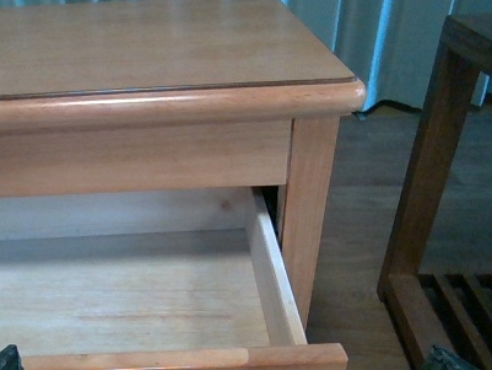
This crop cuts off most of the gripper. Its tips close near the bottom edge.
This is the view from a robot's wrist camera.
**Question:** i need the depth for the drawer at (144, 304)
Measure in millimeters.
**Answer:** 468

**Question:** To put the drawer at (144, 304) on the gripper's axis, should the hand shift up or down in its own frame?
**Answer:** down

